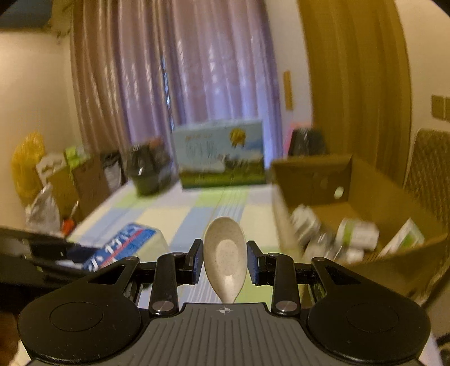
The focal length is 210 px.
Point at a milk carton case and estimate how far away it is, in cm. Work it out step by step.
Position in the image: (216, 153)
Edge pixels: (175, 155), (263, 150)
Size in pixels = √((263 − 175)² + (155 − 150)²) = 88 px
True size ≈ 27.2 cm
Distance from the camera = focal length × true size ÷ size in pixels = 210 × 27.2 ÷ 88 = 64.9 cm
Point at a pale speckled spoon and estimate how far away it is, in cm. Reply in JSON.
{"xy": [224, 243], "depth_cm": 14.6}
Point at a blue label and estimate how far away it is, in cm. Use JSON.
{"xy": [130, 239], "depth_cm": 18.5}
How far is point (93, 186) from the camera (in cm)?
127.1
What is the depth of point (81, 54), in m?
1.34
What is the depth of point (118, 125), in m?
1.57
